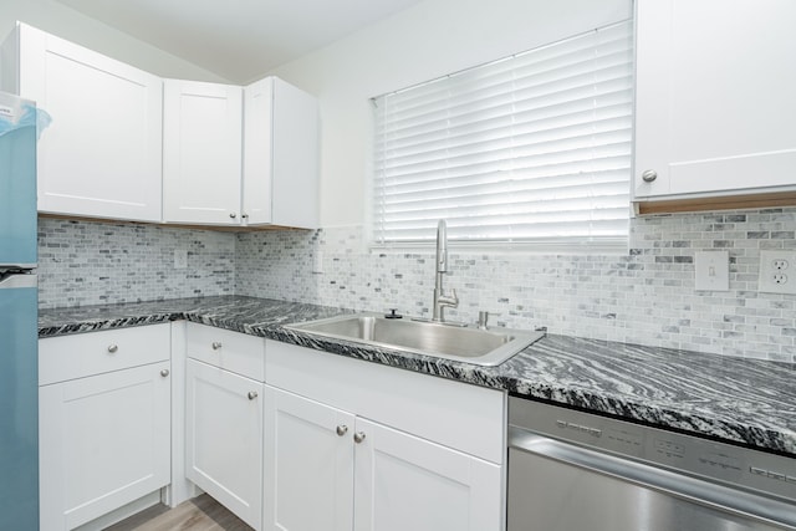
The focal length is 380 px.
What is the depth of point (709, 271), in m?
1.157
